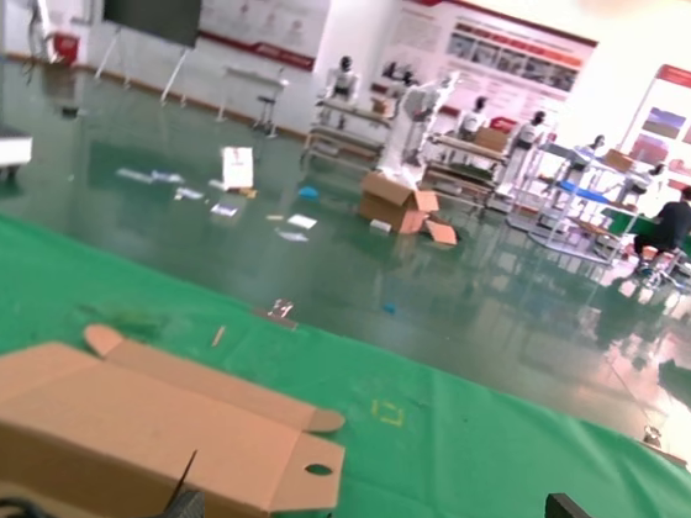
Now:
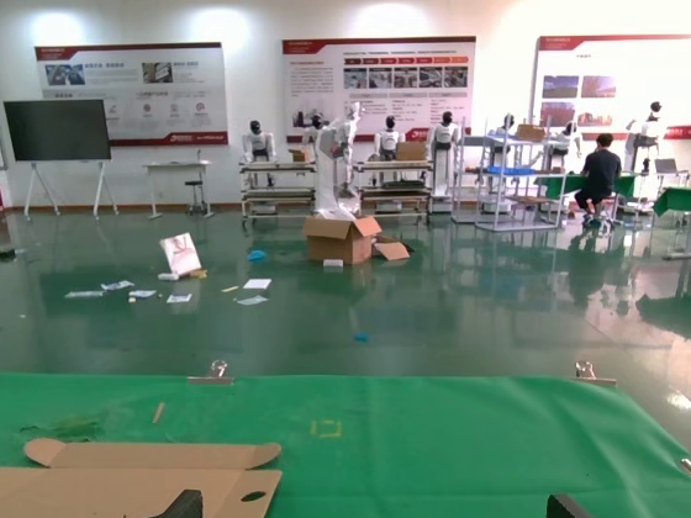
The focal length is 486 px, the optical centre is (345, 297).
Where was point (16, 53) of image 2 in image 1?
out of view
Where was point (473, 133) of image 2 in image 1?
[558, 142]
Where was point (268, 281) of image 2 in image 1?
[313, 222]
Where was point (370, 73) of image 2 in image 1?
[477, 46]
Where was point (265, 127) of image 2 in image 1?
[355, 67]
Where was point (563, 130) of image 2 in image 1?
[651, 168]
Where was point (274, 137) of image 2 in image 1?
[360, 80]
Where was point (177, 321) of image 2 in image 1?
[212, 231]
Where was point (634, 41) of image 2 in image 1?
out of view
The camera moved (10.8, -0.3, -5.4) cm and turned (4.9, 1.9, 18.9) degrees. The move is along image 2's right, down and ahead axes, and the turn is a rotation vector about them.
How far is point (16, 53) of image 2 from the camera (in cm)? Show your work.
Same point in image 1: out of view, so can't triangulate
Depth by eye ~ 619.9 cm
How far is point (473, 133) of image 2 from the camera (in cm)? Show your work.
Same point in image 1: (558, 142)
Lens distortion: small
With the camera's turn undone = (558, 142) rotated by (-4.9, -1.9, -18.9) degrees = (481, 132)
Parallax in x = 481 - 473 = 8 px, too small to triangulate
Depth by eye ~ 675.5 cm
